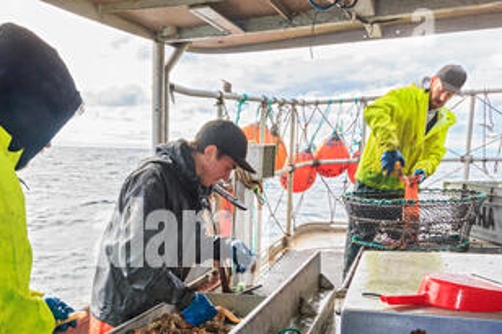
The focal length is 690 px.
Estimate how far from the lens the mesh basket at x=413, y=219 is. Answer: 3.60 m or so.
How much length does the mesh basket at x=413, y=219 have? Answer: It's 0.66 m long.
